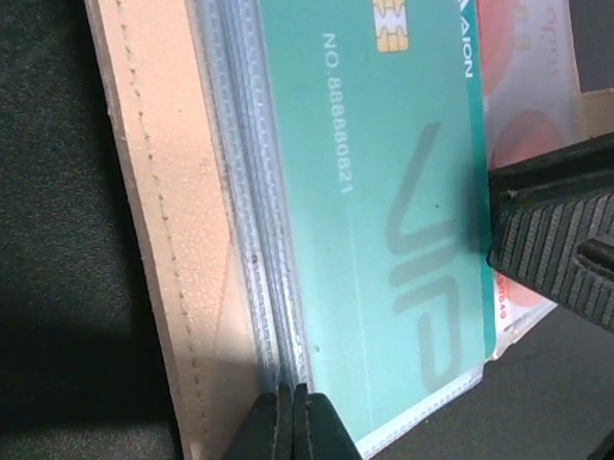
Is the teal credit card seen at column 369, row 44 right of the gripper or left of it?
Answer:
Right.
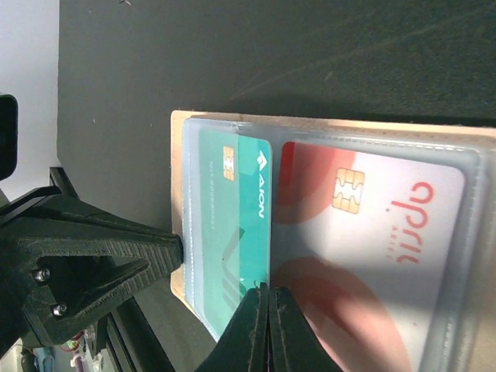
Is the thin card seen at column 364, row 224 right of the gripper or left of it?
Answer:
Right.
